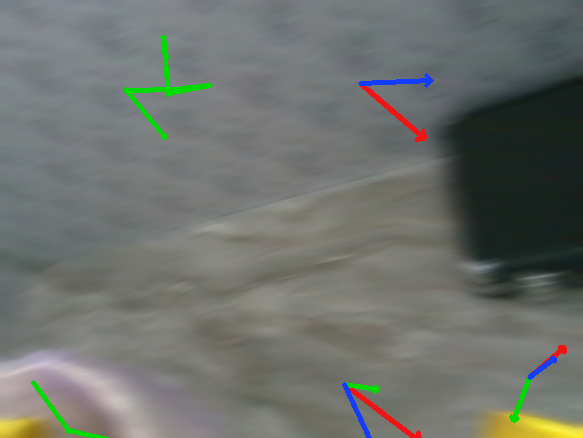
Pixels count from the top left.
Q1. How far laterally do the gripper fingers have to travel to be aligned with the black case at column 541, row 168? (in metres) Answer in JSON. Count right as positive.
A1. {"right_m": 0.258}

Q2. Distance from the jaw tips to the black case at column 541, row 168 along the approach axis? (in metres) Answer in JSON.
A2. {"value_m": 0.332}

